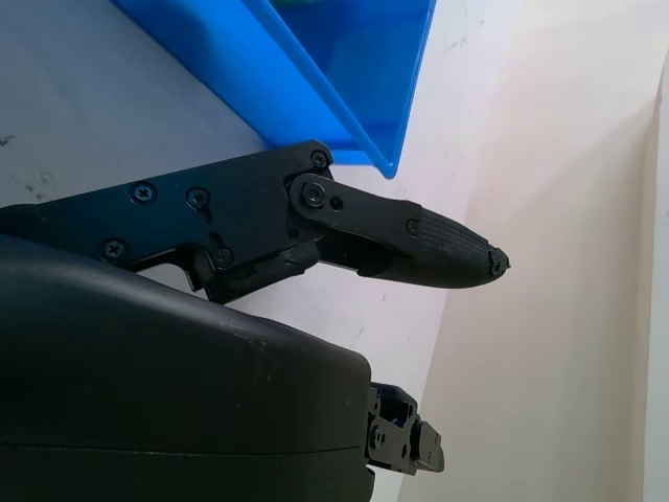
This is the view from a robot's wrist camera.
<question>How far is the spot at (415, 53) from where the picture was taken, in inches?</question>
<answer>10 inches</answer>
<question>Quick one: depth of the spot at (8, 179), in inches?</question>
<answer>6 inches</answer>
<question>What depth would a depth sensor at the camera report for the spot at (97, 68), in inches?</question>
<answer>6 inches</answer>
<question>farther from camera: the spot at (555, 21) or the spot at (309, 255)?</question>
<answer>the spot at (555, 21)</answer>
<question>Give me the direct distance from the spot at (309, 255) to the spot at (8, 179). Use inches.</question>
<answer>5 inches</answer>
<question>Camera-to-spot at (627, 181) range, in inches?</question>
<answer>21 inches</answer>
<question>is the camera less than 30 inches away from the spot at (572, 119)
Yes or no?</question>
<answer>yes</answer>
